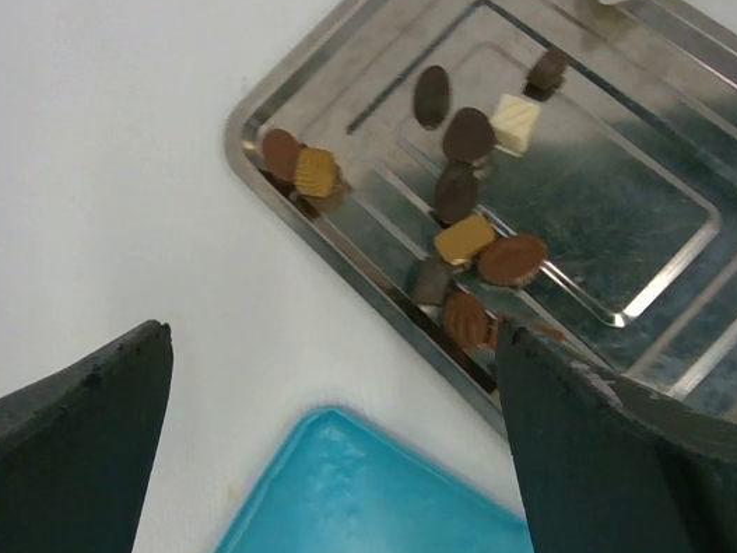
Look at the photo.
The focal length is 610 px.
- Would you say the tray seen at column 715, row 192 is less than 70 centimetres from the gripper's fingertips? Return a boolean.
- true
